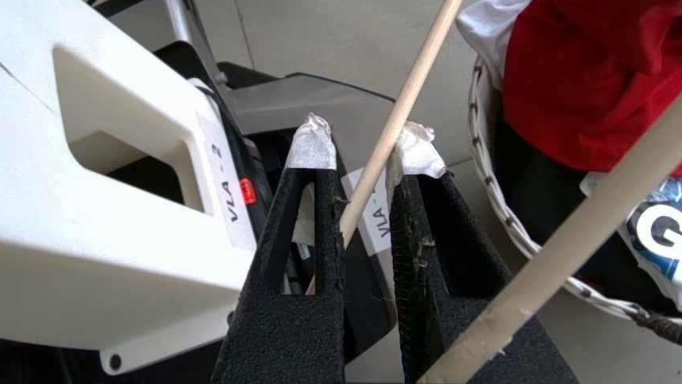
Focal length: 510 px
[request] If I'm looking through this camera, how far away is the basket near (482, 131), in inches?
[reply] 21.0 in.
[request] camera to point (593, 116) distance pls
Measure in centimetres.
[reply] 46.9 cm.
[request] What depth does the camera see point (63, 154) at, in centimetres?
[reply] 19.7 cm.
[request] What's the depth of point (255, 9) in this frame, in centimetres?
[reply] 103.7 cm.
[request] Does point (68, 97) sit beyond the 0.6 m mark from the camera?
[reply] No.
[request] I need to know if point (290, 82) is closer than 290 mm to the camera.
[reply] No.
